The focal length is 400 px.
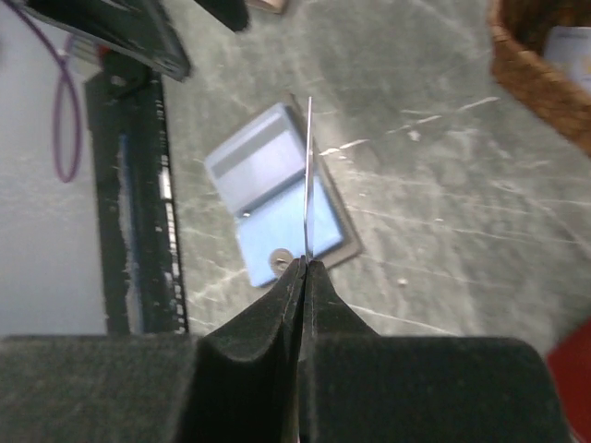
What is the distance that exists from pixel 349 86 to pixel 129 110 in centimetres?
27.5

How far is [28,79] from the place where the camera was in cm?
59.8

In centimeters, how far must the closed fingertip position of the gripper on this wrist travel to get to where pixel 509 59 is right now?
16.9

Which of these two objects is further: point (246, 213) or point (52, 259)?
point (52, 259)

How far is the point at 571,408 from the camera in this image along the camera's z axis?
0.218 metres

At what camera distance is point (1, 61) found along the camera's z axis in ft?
2.107

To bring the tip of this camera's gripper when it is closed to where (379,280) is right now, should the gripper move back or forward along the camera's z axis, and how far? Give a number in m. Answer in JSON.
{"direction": "forward", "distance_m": 0.158}

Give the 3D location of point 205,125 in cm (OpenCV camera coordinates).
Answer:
(-9.1, -9.8, 41.5)

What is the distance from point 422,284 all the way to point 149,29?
0.779 feet

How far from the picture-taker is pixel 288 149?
34.1 centimetres

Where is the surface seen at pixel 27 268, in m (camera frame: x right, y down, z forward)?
(-0.364, 0.063, 0.566)

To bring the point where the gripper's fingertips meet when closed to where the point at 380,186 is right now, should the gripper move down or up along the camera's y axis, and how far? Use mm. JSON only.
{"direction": "up", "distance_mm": 45}

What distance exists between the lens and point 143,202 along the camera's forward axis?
0.453 metres

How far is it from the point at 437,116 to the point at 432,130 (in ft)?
0.035

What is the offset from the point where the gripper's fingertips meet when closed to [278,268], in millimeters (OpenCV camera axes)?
(-18, 22, 193)

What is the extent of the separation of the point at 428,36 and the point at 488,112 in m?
0.078

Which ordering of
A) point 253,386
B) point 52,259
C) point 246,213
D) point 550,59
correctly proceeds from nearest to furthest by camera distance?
point 253,386
point 550,59
point 246,213
point 52,259

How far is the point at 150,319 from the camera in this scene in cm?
43.6

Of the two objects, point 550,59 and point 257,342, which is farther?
point 550,59

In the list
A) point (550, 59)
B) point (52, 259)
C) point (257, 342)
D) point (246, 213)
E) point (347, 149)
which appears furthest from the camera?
point (52, 259)

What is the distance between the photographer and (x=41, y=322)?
54.0 centimetres

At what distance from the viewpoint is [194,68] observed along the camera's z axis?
42.9 centimetres

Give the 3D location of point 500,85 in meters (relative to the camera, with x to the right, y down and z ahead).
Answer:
(0.144, -0.096, 0.270)

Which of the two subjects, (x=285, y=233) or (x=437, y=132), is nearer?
(x=437, y=132)

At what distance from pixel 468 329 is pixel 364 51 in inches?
9.16

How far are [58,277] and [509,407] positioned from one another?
590mm

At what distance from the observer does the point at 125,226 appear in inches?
18.14
